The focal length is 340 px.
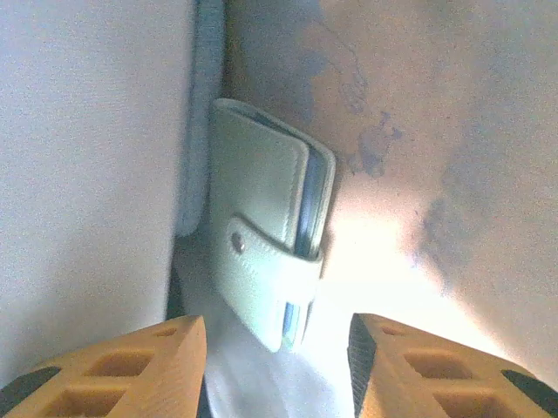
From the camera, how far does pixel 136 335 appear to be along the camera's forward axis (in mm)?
77

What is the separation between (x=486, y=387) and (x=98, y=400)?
0.224 feet

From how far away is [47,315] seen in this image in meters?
0.067

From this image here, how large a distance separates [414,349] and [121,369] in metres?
0.063

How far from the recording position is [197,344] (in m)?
0.085

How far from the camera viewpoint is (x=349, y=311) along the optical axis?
0.397 ft

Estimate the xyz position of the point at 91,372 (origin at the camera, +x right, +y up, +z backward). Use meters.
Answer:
(-0.036, -0.031, -0.064)

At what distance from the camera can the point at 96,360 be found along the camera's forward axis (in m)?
0.067

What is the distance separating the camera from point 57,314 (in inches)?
2.72

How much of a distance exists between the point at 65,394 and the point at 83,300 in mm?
21

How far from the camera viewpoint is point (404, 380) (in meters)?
0.061

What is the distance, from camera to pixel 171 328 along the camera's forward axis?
8.2 centimetres

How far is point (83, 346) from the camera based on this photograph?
7.5 centimetres

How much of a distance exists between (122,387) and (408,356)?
0.184 ft

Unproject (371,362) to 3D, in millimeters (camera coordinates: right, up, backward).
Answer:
(20, -34, -75)

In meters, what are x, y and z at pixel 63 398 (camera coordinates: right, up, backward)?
(-0.037, -0.032, -0.057)
